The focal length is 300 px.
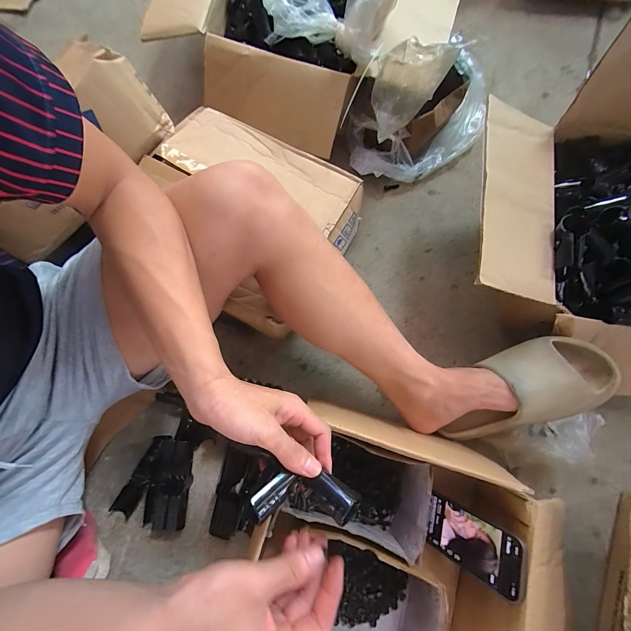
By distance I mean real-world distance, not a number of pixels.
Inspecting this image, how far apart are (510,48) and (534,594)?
1017 mm

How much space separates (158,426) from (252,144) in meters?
0.51

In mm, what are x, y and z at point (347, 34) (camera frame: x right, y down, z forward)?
(53, -467, 494)

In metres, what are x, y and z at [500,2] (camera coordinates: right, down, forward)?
(0.427, -0.721, 0.683)

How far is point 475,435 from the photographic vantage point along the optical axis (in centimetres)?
46.3

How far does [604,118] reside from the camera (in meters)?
0.46

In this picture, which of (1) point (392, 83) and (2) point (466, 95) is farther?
(2) point (466, 95)

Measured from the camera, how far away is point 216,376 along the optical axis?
270 millimetres

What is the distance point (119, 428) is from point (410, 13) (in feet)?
2.81

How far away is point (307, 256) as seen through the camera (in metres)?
0.36

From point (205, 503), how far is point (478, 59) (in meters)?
1.02

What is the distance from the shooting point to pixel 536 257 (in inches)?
16.61

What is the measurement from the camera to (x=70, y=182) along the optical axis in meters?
0.23

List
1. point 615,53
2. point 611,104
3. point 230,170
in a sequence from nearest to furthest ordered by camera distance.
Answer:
point 230,170, point 615,53, point 611,104

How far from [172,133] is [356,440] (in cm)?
56.2

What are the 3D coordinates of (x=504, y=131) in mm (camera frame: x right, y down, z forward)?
(286, -277, 447)

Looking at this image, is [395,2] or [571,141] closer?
[395,2]

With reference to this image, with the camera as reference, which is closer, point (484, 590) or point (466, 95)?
point (484, 590)

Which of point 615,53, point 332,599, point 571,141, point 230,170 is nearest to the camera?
point 332,599

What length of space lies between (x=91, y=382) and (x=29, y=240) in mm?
238

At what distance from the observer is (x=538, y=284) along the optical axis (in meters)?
0.41

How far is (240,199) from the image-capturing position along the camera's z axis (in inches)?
12.34

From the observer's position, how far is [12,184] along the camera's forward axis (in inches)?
8.16
